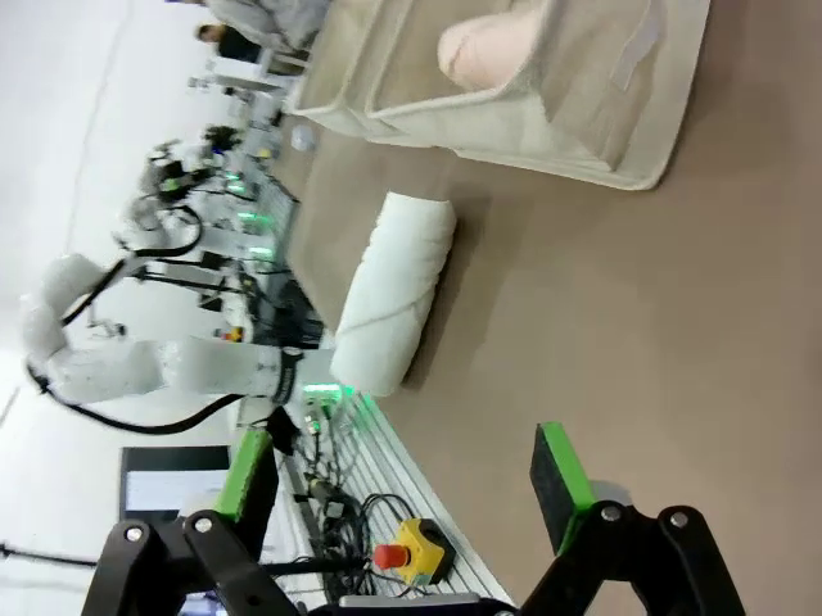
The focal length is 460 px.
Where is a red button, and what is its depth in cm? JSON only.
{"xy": [389, 557], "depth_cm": 58.7}
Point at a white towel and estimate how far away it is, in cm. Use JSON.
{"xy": [389, 300], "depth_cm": 45.2}
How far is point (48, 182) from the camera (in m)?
3.441
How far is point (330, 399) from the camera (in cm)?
98.0
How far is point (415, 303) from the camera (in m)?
0.456
